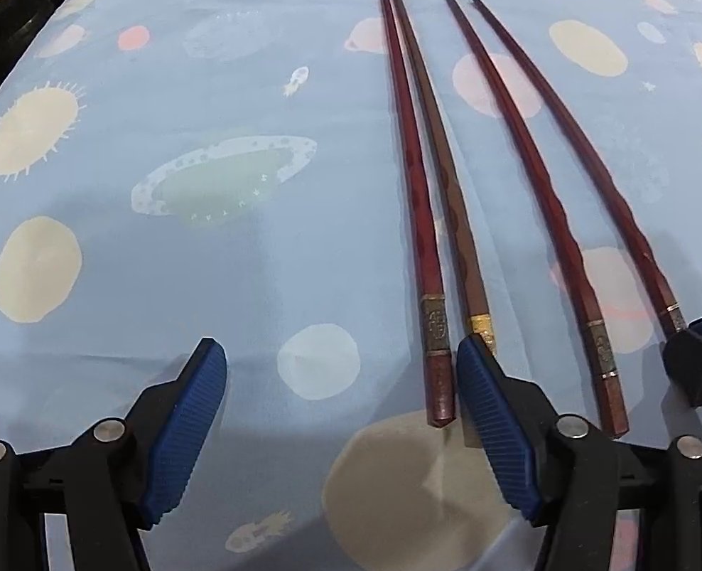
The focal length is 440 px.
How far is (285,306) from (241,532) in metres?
0.07

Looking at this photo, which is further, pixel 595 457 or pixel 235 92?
pixel 235 92

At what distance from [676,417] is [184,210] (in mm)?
197

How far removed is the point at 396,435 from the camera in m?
0.12

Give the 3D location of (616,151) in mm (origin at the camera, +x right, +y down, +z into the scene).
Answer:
(123, -57, 167)

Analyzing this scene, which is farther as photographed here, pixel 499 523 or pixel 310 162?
pixel 310 162

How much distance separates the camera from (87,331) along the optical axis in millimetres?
133

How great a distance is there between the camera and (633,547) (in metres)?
0.10

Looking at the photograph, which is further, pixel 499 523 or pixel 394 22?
pixel 394 22

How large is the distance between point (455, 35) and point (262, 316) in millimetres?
175

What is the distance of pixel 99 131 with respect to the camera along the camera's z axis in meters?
0.17

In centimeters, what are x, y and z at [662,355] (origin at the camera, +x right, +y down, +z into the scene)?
(11.4, 3.0, 13.0)

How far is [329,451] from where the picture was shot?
12.1 cm

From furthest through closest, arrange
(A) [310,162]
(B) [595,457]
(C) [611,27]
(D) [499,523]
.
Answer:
(C) [611,27]
(A) [310,162]
(D) [499,523]
(B) [595,457]

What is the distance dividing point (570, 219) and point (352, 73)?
0.12 meters

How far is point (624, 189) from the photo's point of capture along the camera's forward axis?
15.9 cm

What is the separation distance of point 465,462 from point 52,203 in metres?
0.19

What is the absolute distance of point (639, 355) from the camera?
130 mm

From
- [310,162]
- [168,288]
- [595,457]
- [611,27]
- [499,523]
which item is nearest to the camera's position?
[595,457]

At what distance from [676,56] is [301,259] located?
0.28 meters

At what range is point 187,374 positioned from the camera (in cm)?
10.1

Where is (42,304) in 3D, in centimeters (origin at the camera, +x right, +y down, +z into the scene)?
(-11.5, 1.1, 13.5)

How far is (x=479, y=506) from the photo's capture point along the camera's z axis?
0.11 metres
